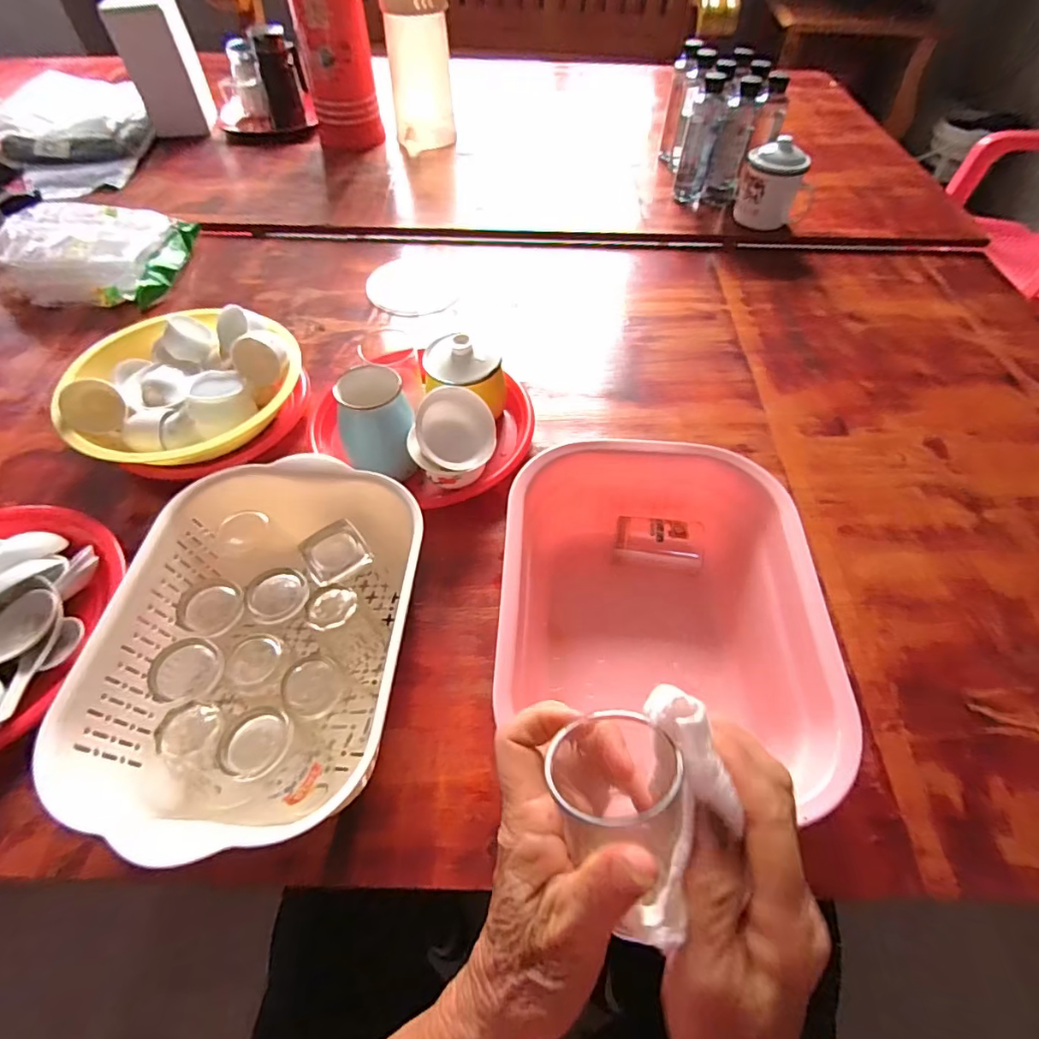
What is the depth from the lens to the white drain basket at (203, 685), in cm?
43.9
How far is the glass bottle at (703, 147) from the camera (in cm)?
91.1
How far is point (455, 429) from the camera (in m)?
0.52
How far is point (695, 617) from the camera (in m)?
0.39
